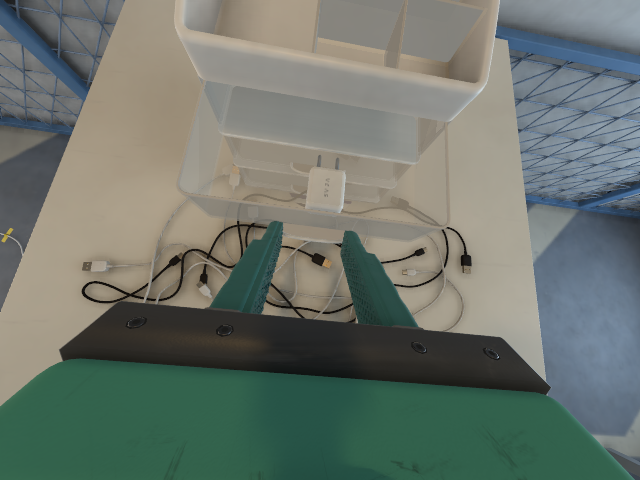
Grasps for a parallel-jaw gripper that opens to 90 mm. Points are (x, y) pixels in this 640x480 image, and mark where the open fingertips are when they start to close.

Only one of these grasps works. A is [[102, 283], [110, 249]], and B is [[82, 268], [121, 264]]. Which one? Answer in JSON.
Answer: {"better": "A", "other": "slips"}

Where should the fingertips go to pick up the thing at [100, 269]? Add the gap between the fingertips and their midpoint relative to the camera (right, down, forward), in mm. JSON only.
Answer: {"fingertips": [[96, 284], [107, 249]], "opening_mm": 51, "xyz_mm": [-314, 38, 340]}

